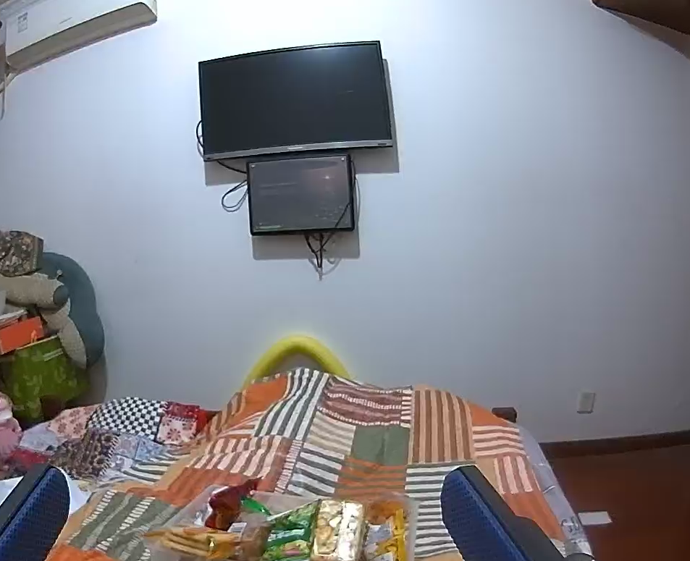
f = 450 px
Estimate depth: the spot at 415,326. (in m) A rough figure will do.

approx. 1.7 m

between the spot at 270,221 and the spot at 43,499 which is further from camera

the spot at 270,221

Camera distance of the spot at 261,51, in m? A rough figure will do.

approx. 1.6 m

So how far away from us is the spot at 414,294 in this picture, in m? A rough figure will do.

approx. 1.7 m

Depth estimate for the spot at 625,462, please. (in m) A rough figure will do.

approx. 1.6 m

